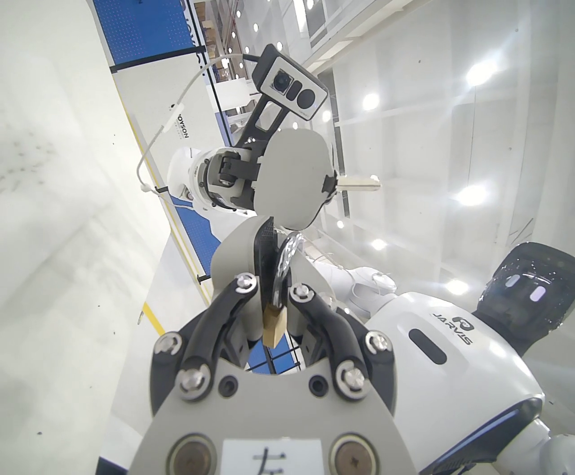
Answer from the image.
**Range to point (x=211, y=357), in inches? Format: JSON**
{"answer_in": 2.6}

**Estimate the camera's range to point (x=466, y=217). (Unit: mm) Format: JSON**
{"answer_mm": 3369}

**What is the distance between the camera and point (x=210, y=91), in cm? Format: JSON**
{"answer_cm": 255.4}

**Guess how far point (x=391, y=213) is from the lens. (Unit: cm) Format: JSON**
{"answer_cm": 447.4}

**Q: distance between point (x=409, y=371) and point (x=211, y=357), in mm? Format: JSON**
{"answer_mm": 419}

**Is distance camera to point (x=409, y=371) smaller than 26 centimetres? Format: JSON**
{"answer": false}

